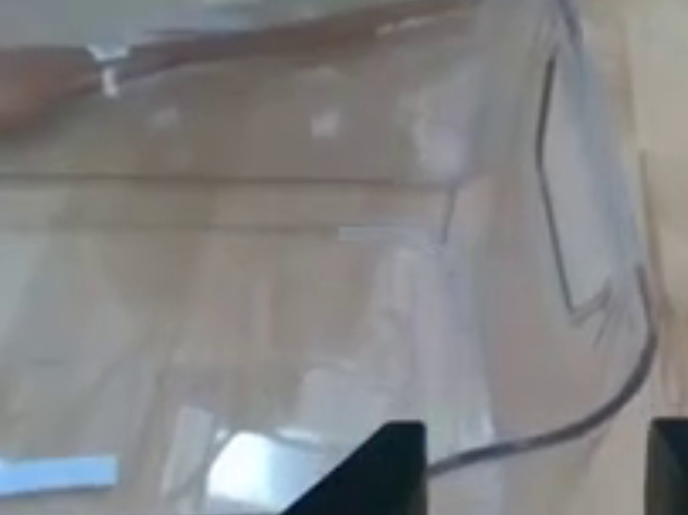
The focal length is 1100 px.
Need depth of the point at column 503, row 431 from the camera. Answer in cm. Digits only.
29.6
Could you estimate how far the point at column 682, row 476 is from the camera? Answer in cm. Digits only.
9.1
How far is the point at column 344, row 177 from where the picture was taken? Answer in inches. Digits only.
14.4
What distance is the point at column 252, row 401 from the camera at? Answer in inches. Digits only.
11.9
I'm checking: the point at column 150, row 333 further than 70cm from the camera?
No.
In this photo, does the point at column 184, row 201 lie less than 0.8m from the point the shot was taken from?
Yes.
